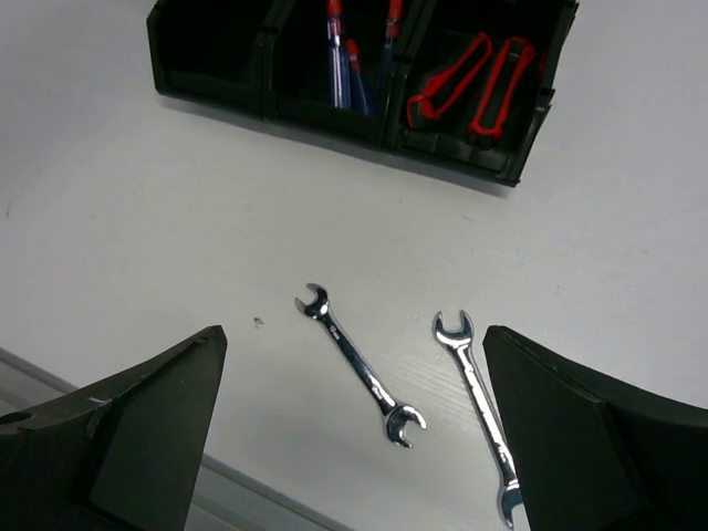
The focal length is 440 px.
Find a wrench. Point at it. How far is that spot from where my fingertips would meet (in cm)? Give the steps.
Where the fingertips would meet: pixel (353, 337), depth ≈ 14.9 cm
Wrench: pixel (399, 414), depth ≈ 34.6 cm
Forward = object depth − fingertip depth = 34.6 − 14.9 = 19.7 cm
Right of the fingertips ≈ 3.4 cm
Down from the fingertips ≈ 9.3 cm
Distance = √(forward² + right² + down²) = √(19.7² + 3.4² + 9.3²) = 22.0 cm
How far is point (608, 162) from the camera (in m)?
0.391
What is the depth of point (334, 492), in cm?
33.6
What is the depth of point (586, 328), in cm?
35.1
